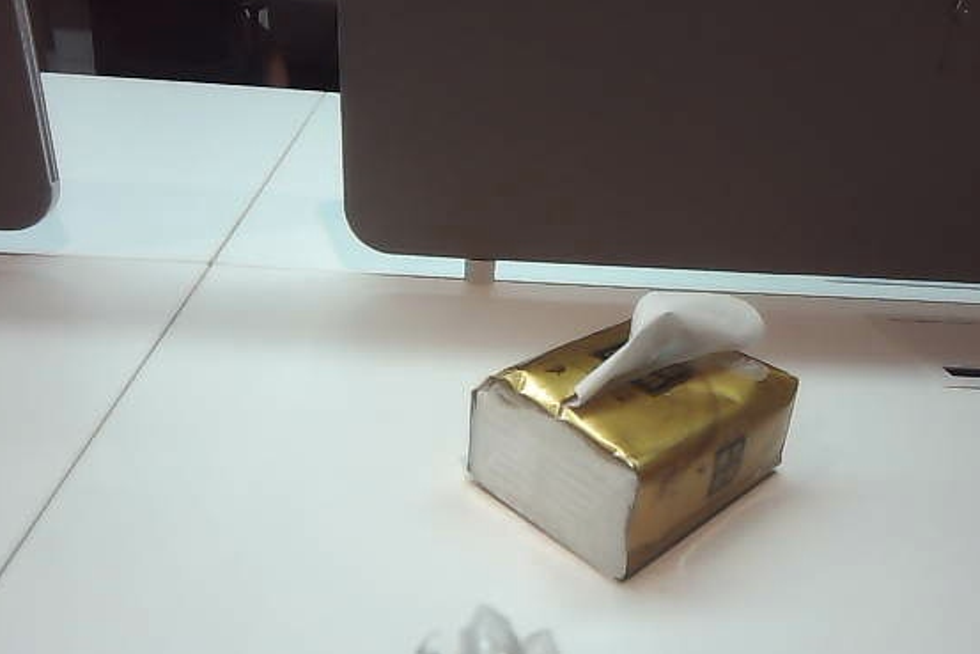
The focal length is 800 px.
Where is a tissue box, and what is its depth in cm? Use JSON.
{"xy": [617, 474], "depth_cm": 32.3}
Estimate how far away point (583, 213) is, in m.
0.59
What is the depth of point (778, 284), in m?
0.68
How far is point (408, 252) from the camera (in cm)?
60.0
